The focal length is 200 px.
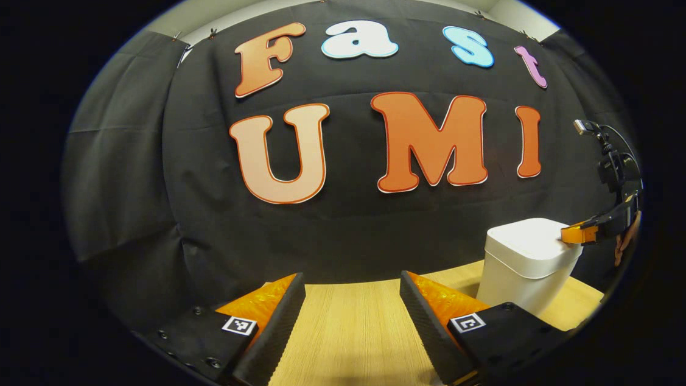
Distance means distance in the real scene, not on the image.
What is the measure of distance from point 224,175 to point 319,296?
575mm

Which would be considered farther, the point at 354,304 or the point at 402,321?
the point at 354,304

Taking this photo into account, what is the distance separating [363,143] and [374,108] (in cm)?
12.4

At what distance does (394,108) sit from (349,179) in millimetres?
278

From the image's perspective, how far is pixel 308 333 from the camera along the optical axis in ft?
1.27

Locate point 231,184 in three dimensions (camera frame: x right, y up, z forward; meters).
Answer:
(-0.380, 0.030, 0.584)

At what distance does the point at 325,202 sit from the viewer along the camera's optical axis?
1.899 ft

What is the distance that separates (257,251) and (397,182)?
1.794 feet

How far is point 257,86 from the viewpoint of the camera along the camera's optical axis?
526mm

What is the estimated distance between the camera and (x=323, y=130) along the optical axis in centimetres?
53.8

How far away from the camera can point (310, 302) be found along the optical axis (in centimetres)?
55.4

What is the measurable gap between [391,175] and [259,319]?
0.53m

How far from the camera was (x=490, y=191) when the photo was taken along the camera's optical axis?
1.751 feet

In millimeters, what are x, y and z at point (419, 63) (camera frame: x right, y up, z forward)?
(248, 490, 474)

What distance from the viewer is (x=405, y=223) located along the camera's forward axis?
58.1 cm

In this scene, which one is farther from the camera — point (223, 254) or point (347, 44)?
point (223, 254)

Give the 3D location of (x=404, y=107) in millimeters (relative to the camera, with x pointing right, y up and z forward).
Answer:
(181, 288, 507)

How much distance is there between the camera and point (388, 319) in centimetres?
41.8

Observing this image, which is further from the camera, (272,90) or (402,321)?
(272,90)

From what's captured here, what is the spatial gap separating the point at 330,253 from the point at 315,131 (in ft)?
1.43

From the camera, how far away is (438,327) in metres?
0.06
